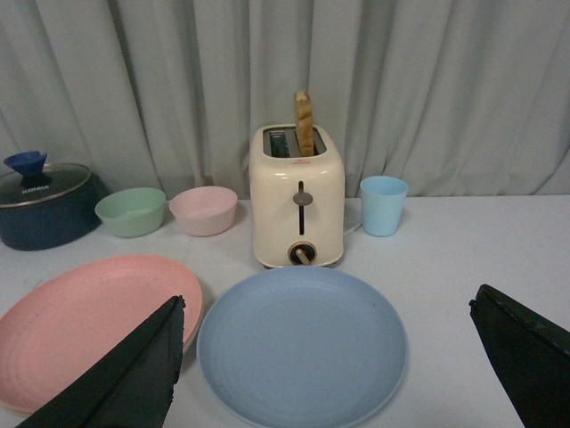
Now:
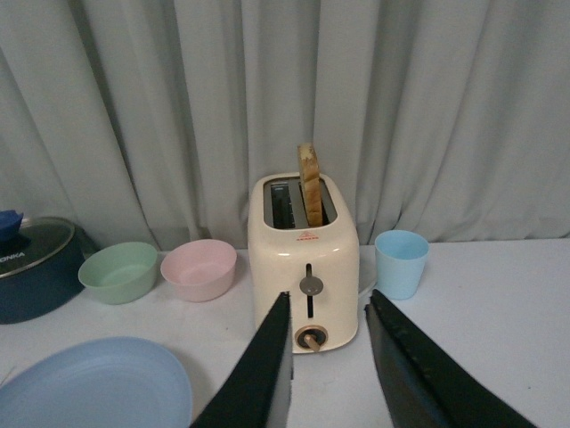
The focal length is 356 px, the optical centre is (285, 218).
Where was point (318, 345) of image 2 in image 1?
[308, 260]
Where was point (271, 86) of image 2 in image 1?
[271, 42]
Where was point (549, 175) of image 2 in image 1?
[516, 132]
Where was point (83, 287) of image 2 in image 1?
[98, 223]
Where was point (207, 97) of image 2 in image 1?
[216, 50]
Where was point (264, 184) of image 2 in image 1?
[264, 131]
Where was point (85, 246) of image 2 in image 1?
[99, 191]
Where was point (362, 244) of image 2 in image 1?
[349, 196]
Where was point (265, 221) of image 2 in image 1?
[264, 153]
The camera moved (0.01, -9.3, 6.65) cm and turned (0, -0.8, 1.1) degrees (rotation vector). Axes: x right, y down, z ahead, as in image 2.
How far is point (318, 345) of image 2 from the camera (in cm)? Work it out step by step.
Same point in image 1: (308, 260)
Lens distortion: small
Without the rotation = (308, 260) rotated by (0, 0.8, -1.1) degrees = (314, 260)
Shift in y = 260 - 345 = -85 px
Pixels from centre = 260 - 218 = 42 px
Depth = (focal length × move down - pixels from centre × move ahead) / shift = (356 × (-9.3) - 42 × 6.65) / (-85) = (-3310.8 - 279.3) / (-85) = -3590.1 / (-85) = 42.2 cm
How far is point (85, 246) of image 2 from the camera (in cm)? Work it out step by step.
Same point in image 1: (99, 191)
Lens distortion: small
Without the rotation = (99, 191) rotated by (0, 0.8, -1.1) degrees = (105, 195)
Shift in y = 195 - 246 = -51 px
Pixels from centre = 195 - 218 = -23 px
Depth = (focal length × move down - pixels from centre × move ahead) / shift = (356 × (-9.3) - (-23) × 6.65) / (-51) = (-3310.8 - (-152.95)) / (-51) = -3157.85 / (-51) = 61.9 cm
